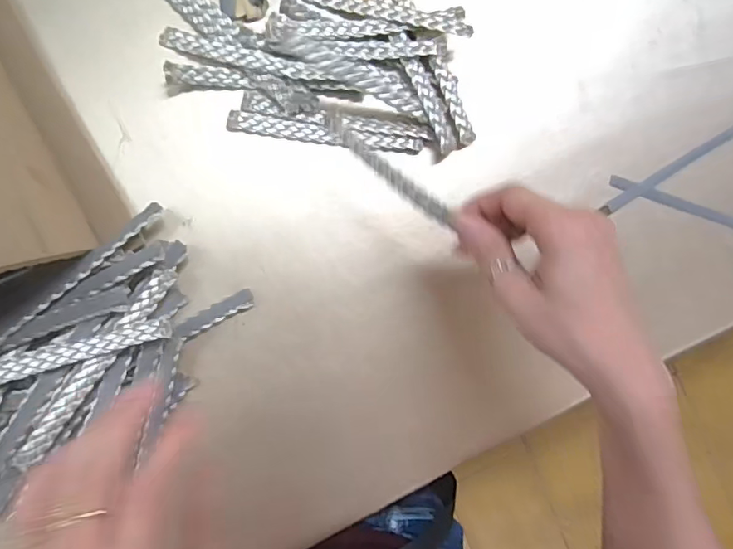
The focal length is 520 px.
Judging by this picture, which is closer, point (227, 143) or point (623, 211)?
point (227, 143)

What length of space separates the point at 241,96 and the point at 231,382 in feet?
0.632

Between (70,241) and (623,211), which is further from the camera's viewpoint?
(623,211)

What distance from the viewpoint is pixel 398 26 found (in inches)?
14.33

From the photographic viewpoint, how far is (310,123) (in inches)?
14.07

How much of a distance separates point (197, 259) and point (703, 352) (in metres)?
1.328

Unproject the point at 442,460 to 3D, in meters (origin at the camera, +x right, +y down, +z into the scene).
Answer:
(0.053, 0.133, 0.379)

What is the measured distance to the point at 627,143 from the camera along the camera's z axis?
1.372 ft

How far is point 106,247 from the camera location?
0.308 meters

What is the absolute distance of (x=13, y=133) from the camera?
0.880 ft

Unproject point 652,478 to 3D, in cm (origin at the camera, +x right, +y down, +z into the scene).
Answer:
(14.6, 10.5, 28.3)

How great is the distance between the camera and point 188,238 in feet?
1.113

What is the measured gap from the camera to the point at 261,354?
34.6 cm

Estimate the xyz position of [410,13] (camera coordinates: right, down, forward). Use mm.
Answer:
(29, -178, 361)

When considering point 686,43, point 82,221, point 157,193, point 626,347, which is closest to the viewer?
point 626,347

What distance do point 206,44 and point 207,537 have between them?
0.294m

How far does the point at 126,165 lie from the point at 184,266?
7.6cm

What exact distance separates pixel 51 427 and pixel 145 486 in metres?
0.117

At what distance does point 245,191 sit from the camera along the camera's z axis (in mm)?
354

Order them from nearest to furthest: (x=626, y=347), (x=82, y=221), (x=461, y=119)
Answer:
(x=626, y=347)
(x=82, y=221)
(x=461, y=119)

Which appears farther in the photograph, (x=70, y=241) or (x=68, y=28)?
(x=68, y=28)

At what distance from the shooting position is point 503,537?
3.601 feet

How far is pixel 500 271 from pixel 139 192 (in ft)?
0.756
